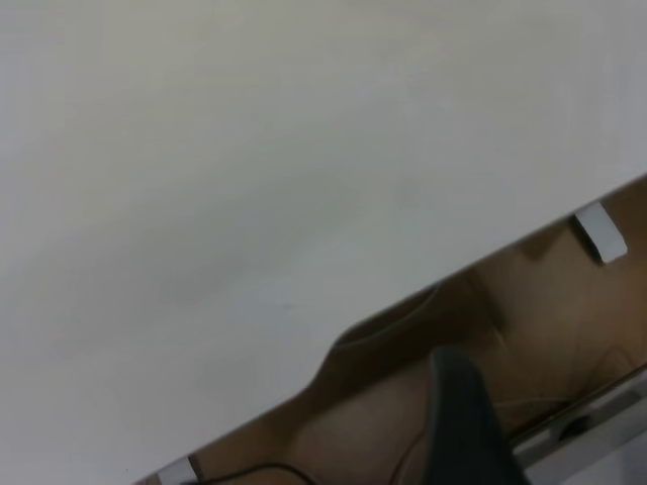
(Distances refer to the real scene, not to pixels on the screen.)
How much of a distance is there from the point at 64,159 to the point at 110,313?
133 millimetres

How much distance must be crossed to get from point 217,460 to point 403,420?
0.383m

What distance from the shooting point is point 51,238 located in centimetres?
47.1

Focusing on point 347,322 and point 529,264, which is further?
point 529,264

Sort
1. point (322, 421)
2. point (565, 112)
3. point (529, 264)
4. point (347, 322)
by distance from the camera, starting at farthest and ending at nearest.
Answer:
point (529, 264)
point (322, 421)
point (565, 112)
point (347, 322)

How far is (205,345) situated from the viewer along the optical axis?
0.448 m

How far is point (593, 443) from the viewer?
1035mm

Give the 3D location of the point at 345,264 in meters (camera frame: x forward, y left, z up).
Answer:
(0.466, -0.011, -0.011)

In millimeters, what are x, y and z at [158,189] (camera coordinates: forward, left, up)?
(483, 134, 47)

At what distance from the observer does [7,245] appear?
47.0cm

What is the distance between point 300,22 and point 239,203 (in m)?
0.170

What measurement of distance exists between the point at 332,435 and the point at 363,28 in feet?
3.048

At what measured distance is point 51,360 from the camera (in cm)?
44.5

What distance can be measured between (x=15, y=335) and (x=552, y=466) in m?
0.878

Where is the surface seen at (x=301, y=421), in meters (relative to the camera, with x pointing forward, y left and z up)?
(1.270, 0.059, -0.353)

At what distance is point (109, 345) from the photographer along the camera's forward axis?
448mm

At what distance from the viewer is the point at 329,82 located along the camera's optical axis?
20.10 inches

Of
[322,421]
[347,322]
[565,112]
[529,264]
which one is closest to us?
[347,322]

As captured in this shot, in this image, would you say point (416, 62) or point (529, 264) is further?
point (529, 264)

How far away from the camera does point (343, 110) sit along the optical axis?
50.3cm

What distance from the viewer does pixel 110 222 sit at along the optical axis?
475 millimetres

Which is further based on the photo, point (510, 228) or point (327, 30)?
point (327, 30)

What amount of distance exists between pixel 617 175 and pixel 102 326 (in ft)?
1.334
